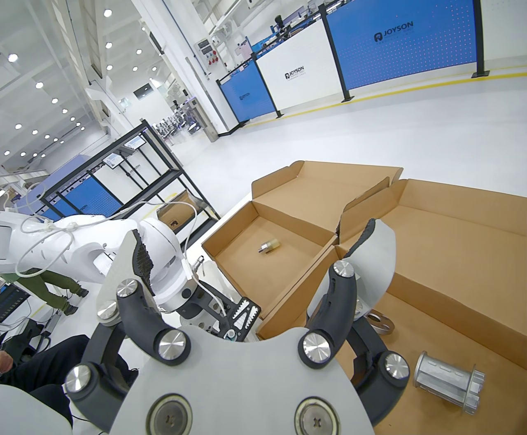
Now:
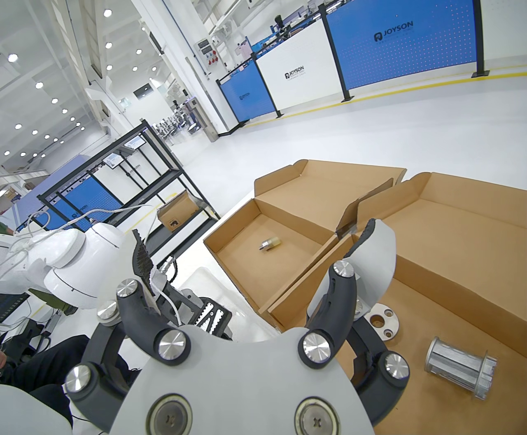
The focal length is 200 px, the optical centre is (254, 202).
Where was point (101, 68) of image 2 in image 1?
[101, 68]
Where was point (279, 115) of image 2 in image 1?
[279, 115]
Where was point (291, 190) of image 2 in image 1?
[290, 192]
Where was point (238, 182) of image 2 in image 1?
[238, 182]
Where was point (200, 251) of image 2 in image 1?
[200, 253]
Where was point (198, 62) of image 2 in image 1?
[198, 62]
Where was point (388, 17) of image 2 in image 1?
[388, 18]
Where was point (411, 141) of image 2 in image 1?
[411, 141]
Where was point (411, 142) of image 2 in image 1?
[410, 143]
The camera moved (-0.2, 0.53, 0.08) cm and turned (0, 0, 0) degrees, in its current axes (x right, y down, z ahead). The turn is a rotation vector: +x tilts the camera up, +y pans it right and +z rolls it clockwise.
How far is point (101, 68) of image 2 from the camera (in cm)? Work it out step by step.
Match in image 1: (101, 68)
Lens distortion: small
Corrected for the turn = (101, 68) rotated by (0, 0, 0) degrees = (101, 68)
Disparity in x = 101 - 101 = 0 px, too small to triangulate
Depth ≈ 376.9 cm
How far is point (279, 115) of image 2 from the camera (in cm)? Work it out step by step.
Match in image 1: (279, 115)
Lens distortion: small
Corrected for the turn = (279, 115) rotated by (0, 0, 0) degrees = (279, 115)
Disparity in x = 279 - 279 = 0 px, too small to triangulate
Depth ≈ 376.9 cm
